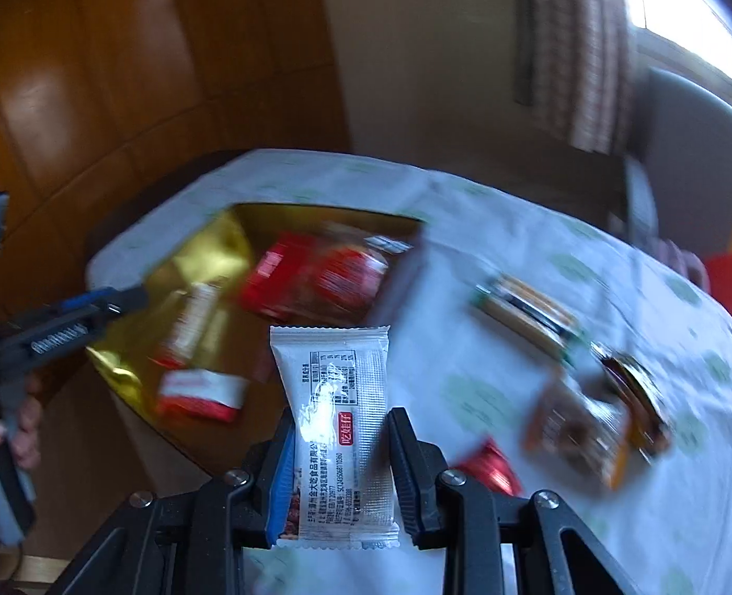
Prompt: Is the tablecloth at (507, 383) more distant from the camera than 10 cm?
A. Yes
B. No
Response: A

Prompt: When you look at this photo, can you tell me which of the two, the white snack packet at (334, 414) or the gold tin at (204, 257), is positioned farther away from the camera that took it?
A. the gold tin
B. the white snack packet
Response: A

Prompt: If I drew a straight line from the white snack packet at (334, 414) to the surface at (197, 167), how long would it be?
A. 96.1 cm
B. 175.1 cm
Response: A

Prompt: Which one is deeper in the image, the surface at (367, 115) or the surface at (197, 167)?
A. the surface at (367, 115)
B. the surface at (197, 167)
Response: A

